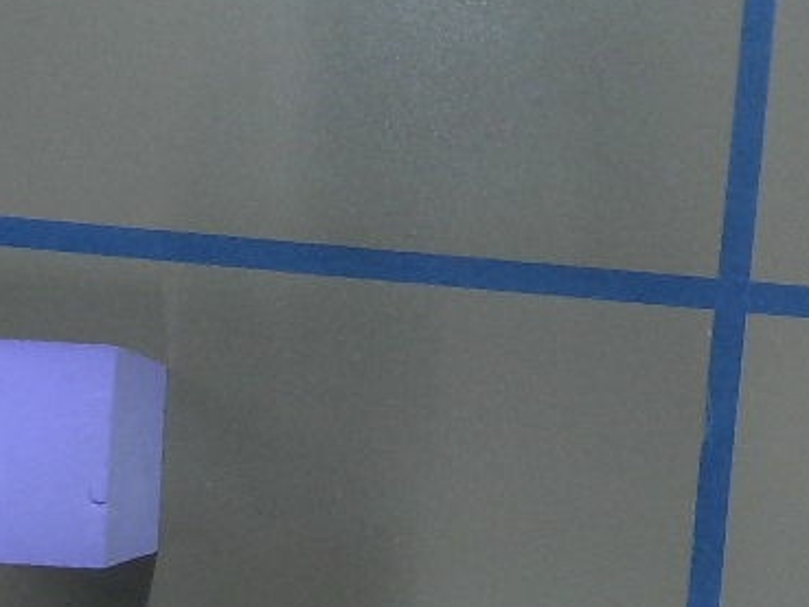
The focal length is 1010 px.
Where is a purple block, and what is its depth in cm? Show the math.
Pixel: (23, 443)
Endpoints: (18, 561), (30, 343)
Size in the image = sqrt((30 - 18)**2 + (561 - 343)**2) = 218 px
Physical size ~ 5.9 cm
Depth = focal length * physical size / size in the image = 1010 * 5.9 / 218 = 27.3 cm
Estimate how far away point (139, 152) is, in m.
0.336
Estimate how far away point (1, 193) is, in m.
0.338
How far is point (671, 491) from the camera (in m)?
0.324
